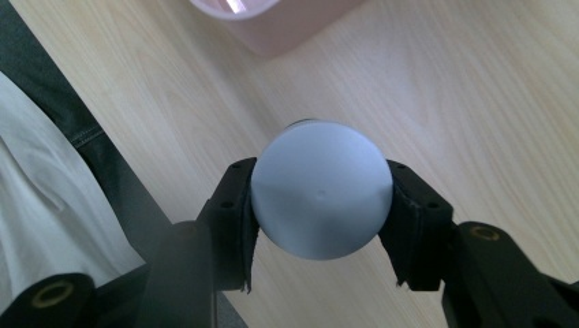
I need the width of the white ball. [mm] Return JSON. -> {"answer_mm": 41}
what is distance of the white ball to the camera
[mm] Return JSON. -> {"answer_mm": 84}
